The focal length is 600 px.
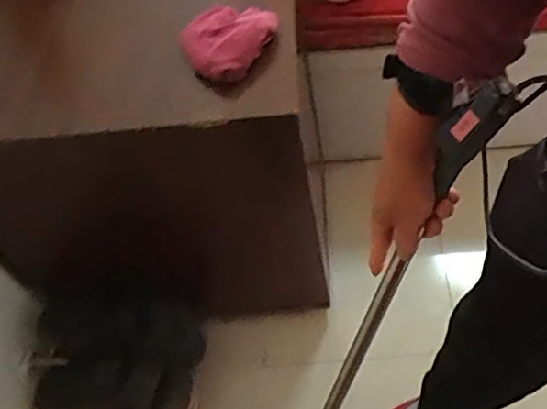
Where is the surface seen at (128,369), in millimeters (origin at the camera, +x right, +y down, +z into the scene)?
(-246, 282, 1112)

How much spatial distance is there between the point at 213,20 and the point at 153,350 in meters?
0.59

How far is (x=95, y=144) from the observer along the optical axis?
855mm

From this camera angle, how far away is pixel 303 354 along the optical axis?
1248 mm

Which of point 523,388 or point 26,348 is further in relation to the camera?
point 26,348

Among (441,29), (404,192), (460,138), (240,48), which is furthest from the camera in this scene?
(240,48)

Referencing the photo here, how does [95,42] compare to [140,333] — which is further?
[140,333]

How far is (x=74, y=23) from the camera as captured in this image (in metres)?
0.99

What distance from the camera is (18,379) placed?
1197 millimetres

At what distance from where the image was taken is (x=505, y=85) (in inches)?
16.94

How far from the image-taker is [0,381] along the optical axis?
1.18 metres

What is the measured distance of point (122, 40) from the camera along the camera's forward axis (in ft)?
3.31

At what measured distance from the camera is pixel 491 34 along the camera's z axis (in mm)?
400

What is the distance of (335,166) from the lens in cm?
148.8

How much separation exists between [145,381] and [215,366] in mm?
175

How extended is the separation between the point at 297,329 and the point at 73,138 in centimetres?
63.6

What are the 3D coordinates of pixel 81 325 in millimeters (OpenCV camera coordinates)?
(-326, 203, 1105)

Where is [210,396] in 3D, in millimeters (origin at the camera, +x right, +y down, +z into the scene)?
(-117, 373, 1238)

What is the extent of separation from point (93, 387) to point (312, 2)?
2.599 ft

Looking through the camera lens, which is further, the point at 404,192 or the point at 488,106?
the point at 404,192

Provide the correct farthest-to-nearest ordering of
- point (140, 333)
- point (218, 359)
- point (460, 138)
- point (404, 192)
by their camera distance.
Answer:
1. point (218, 359)
2. point (140, 333)
3. point (404, 192)
4. point (460, 138)

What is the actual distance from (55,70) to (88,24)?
0.397ft

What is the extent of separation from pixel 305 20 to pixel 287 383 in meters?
0.71
